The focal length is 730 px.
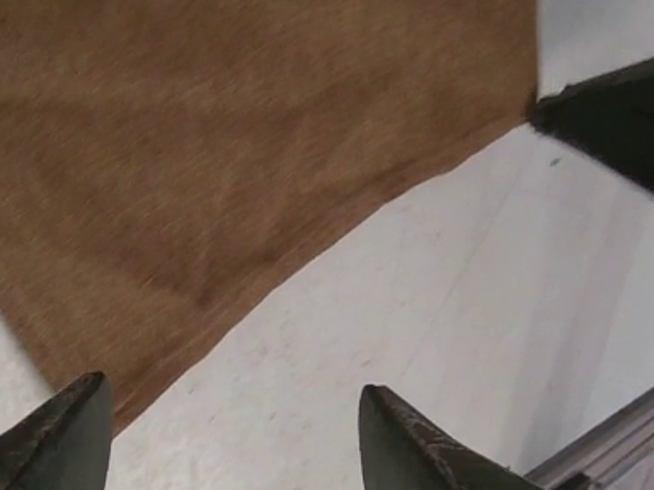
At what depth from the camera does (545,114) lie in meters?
0.319

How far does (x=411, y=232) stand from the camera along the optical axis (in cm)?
34.1

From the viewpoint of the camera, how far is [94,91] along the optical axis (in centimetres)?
19.7

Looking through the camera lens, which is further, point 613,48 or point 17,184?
point 613,48

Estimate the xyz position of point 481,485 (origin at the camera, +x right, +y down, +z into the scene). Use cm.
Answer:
(1.9, 3.0, 9.1)

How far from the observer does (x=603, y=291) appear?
1.781 ft

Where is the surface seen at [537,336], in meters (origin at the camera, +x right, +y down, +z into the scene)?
(0.134, 0.060, 0.488)

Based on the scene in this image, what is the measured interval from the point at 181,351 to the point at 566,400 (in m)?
0.402

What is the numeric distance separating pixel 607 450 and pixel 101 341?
0.583m

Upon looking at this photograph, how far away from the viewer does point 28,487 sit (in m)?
0.085

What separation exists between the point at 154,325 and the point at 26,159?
7.4 cm

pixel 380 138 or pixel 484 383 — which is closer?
pixel 380 138

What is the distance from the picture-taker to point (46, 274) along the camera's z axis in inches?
7.99

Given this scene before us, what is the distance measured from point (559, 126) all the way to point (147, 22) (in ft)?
0.606

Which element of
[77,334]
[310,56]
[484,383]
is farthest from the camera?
[484,383]

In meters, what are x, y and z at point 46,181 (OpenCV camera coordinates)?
(-0.077, -0.018, 0.195)

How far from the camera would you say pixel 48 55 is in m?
0.184

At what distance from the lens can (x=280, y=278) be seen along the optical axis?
0.278 m

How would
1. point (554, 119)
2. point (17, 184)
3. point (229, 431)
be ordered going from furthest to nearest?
point (554, 119) → point (229, 431) → point (17, 184)

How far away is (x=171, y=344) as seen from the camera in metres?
0.247

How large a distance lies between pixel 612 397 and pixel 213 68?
0.543 meters

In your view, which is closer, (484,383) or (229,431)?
(229,431)

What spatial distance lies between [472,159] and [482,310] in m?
0.100
